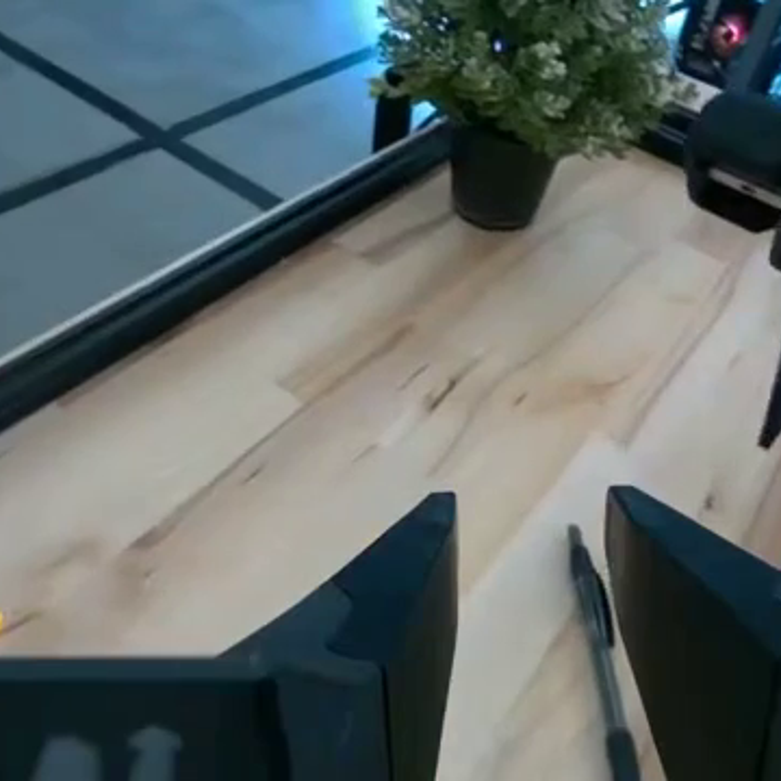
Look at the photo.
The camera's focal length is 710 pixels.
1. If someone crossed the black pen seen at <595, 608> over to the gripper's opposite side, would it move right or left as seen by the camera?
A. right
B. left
B
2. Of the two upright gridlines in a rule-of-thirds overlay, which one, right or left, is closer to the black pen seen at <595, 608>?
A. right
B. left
A
